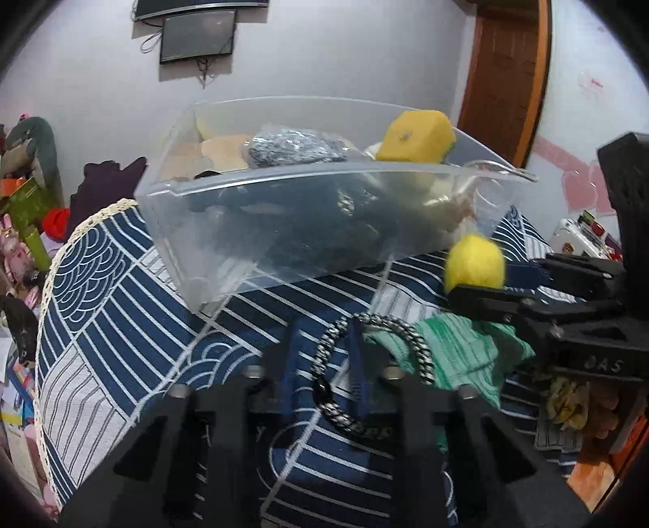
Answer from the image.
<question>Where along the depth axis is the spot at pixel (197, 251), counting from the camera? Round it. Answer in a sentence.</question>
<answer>From the viewpoint of this photo, the spot at pixel (197, 251) is 10 centimeters away.</answer>
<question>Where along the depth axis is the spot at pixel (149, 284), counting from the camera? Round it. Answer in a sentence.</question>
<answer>From the viewpoint of this photo, the spot at pixel (149, 284) is 13 centimeters away.</answer>
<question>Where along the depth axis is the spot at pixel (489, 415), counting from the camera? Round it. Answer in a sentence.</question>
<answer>From the viewpoint of this photo, the spot at pixel (489, 415) is 5 centimeters away.</answer>
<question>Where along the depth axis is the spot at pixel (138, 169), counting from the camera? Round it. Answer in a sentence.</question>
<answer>From the viewpoint of this photo, the spot at pixel (138, 169) is 55 centimeters away.</answer>
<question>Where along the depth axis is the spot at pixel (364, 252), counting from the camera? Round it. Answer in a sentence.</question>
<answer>From the viewpoint of this photo, the spot at pixel (364, 252) is 14 centimeters away.</answer>
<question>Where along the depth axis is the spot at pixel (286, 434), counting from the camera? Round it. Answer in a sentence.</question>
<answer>From the viewpoint of this photo, the spot at pixel (286, 434) is 9 centimeters away.</answer>
